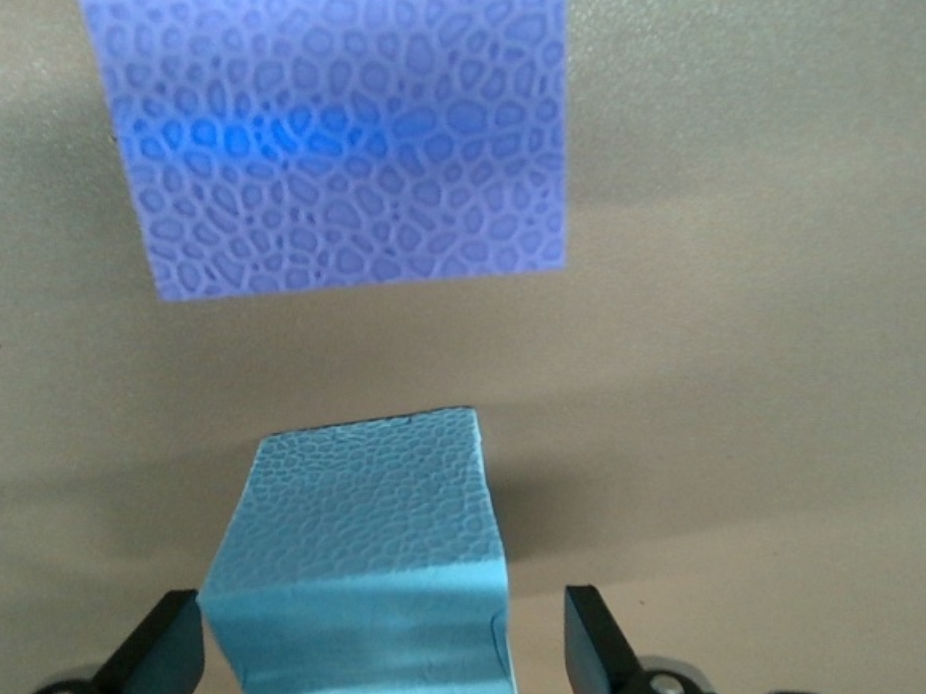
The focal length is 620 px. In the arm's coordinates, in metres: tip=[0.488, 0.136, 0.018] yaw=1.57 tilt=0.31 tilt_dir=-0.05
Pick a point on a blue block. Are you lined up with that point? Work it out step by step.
Blue block: pixel (372, 616)
Spot straight below the gripper: (384, 603)
Gap right in the image ≈ 0.001 m
Gap up in the image ≈ 0.034 m, ignoring height (the point only appears below the landing spot because of the viewpoint)
Image right, in the arm's axes = (cos(yaw), sin(yaw)) = (cos(1.57), sin(1.57)) = (0.001, 1.000)
Image up, in the arm's axes = (-sin(yaw), cos(yaw)) = (-1.000, 0.001)
Move = gap right × image right + gap up × image up = 0.001 × (0.001, 1.000) + 0.034 × (-1.000, 0.001) = (-0.034, 0.001) m
New position = tip + move = (0.488, 0.136) + (-0.034, 0.001) = (0.454, 0.137) m
Length of the move = √((-0.034)² + 0.001²) = 0.034 m
Lined up (within 0.02 m)? 0.034 ≥ 0.02, so no
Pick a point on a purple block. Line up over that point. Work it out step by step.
Purple block: pixel (334, 133)
Spot straight below the gripper: (384, 603)
Gap right in the image ≈ 0.000 m
Gap up in the image ≈ 0.118 m
Image right, in the arm's axes = (cos(yaw), sin(yaw)) = (cos(1.57), sin(1.57)) = (0.001, 1.000)
Image up, in the arm's axes = (-sin(yaw), cos(yaw)) = (-1.000, 0.001)
Move = gap right × image right + gap up × image up = 0.000 × (0.001, 1.000) + 0.118 × (-1.000, 0.001) = (-0.118, 0.000) m
New position = tip + move = (0.488, 0.136) + (-0.118, 0.000) = (0.370, 0.136) m
Length of the move = √((-0.118)² + 0.000²) = 0.118 m
Lined up already (within 0.02 m)? 0.118 ≥ 0.02, so no
